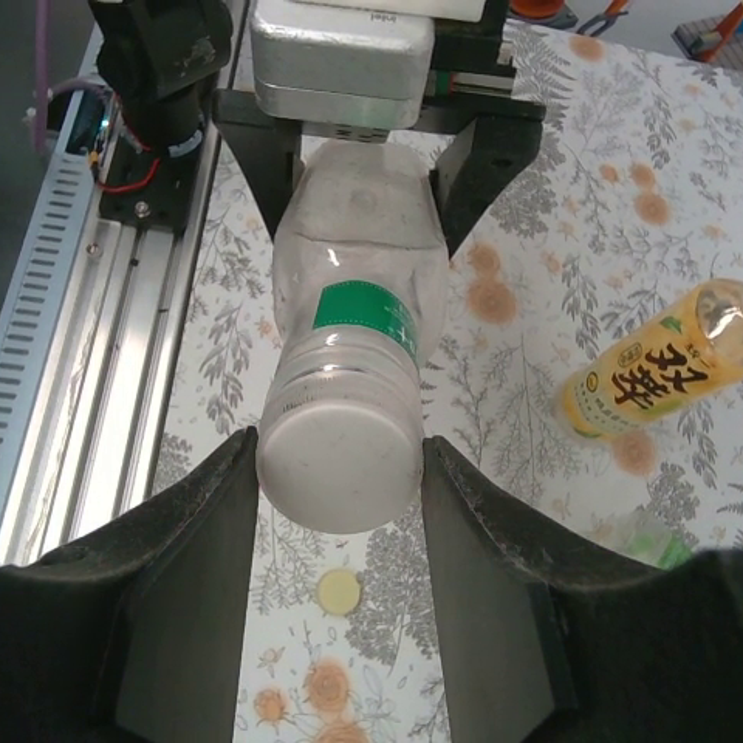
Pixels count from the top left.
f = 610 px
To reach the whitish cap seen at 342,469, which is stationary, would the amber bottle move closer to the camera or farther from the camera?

closer

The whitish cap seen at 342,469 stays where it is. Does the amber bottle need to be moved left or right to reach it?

left

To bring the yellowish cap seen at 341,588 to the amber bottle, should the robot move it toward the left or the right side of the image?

right

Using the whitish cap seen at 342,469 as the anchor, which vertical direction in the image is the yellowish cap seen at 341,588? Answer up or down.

down

